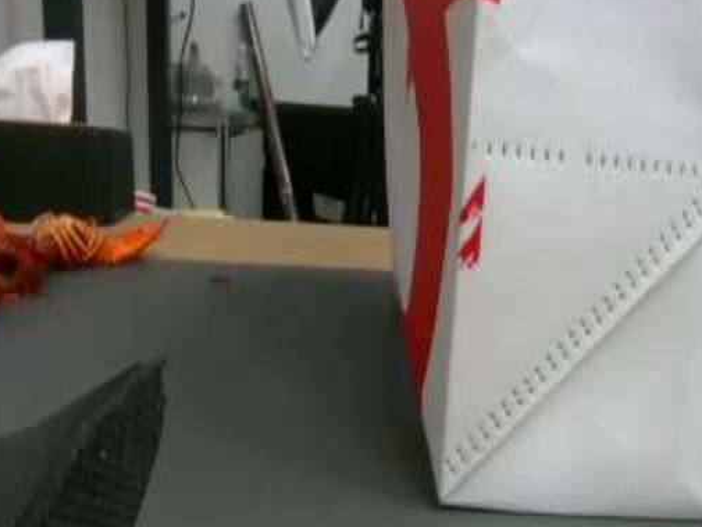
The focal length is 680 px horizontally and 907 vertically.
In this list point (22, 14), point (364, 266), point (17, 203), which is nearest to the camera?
point (364, 266)

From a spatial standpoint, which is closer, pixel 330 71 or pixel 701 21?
pixel 701 21

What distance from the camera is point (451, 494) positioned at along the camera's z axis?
22.9 cm

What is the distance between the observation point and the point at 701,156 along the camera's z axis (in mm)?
224

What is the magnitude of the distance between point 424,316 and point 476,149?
0.217ft

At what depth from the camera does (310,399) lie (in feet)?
1.040

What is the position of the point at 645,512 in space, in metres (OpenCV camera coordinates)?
(0.106, 0.067, 0.231)

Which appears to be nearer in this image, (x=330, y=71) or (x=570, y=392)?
(x=570, y=392)

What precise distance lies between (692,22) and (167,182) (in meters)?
1.385

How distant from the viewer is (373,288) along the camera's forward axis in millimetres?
530

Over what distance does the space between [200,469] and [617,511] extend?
15.3cm

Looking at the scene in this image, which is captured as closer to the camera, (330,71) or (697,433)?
(697,433)

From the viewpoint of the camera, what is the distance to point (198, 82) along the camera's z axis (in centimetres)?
196.2

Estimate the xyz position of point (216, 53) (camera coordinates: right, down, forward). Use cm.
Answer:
(-52.4, -61.3, 273.5)

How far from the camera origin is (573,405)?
0.749ft

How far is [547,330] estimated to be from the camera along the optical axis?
226 mm

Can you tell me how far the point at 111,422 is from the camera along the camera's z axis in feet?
0.337

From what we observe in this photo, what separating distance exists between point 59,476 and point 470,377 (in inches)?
6.28

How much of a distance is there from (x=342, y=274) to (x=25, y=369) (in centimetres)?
27.6

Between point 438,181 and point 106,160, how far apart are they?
56.9 centimetres

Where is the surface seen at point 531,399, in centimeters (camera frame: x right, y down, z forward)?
(6.3, 3.5, 22.7)

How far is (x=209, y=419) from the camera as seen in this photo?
29.2 centimetres

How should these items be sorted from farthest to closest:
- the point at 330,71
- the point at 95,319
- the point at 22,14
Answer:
the point at 330,71 > the point at 22,14 > the point at 95,319
